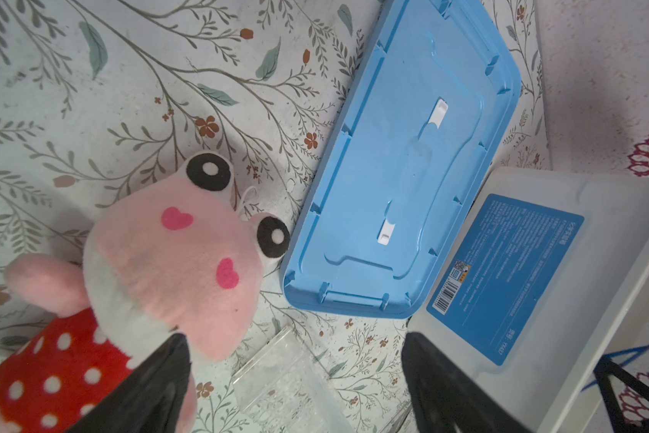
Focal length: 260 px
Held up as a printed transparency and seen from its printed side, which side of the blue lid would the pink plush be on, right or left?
left
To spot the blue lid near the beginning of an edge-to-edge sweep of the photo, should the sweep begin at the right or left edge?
right
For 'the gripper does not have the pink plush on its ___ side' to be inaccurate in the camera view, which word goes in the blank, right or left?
left
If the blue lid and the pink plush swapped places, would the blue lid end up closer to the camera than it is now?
yes
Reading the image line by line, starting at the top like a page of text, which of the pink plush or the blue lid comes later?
the pink plush
